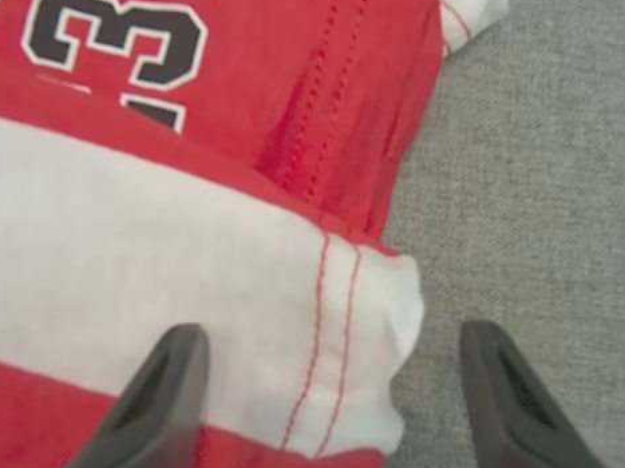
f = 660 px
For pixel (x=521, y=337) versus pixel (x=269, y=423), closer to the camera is pixel (x=269, y=423).
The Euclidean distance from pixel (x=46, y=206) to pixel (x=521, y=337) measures 3.6 inches.
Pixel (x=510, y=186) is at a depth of 5.6 inches.
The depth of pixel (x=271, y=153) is 4.7 inches.
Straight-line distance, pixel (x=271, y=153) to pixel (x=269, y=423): 1.9 inches.
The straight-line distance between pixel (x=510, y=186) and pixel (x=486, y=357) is 2.2 inches.
